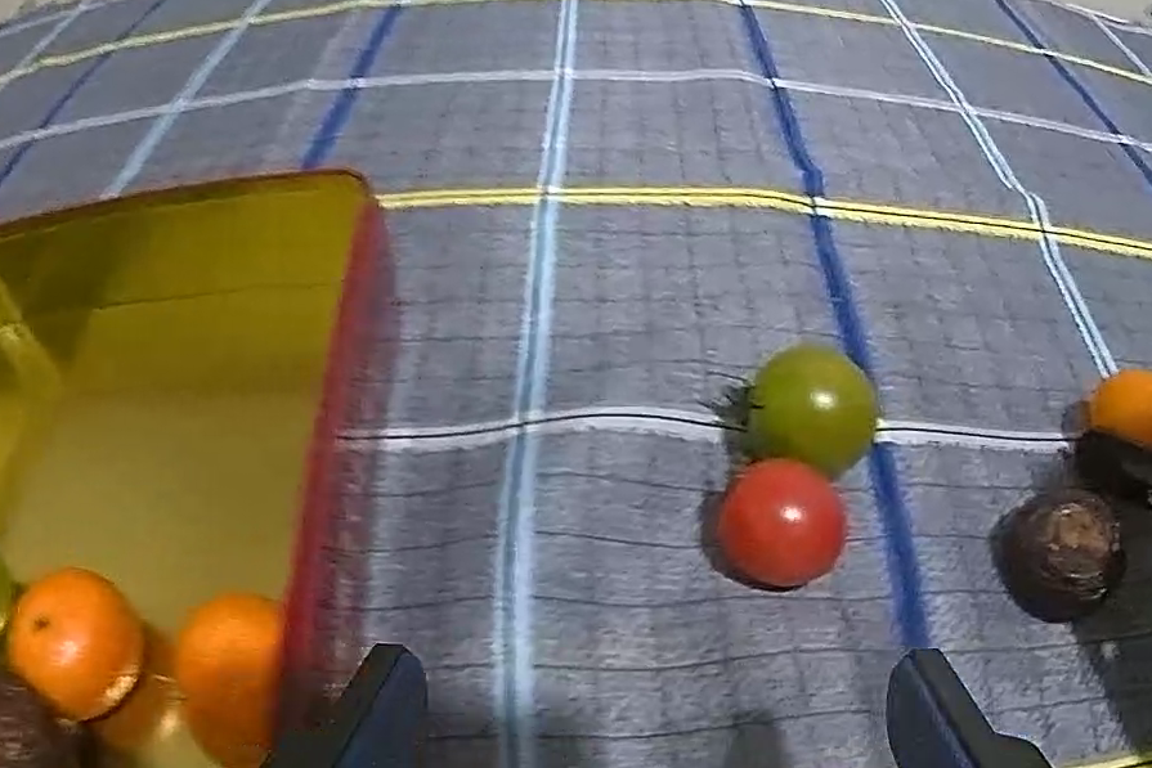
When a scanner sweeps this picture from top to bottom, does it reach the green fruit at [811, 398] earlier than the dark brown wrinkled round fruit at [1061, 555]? yes
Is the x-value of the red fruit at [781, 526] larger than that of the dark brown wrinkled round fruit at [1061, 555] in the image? no
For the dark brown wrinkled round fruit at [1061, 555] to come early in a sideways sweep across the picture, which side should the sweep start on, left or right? right
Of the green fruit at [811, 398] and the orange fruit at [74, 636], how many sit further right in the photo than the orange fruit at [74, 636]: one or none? one
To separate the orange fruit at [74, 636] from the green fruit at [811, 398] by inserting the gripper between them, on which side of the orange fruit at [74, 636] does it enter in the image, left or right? right
